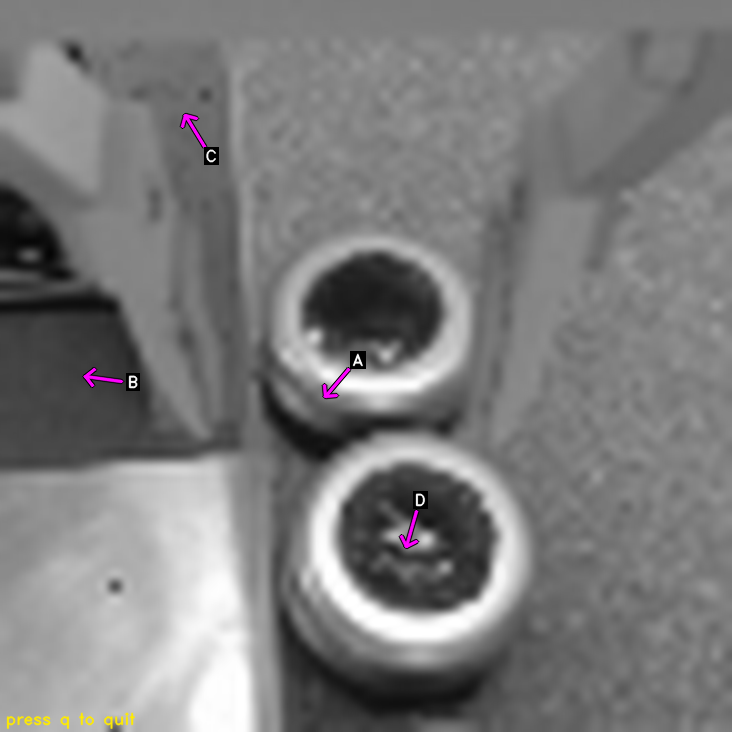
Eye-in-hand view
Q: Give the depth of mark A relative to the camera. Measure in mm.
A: Roughly 303 millimetres.
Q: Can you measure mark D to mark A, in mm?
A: My estimate is 52 millimetres.
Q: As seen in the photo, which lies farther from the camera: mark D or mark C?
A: Probably mark C.
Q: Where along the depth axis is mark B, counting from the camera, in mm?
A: The depth is 1695 millimetres.
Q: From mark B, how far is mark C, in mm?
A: Roughly 590 millimetres.
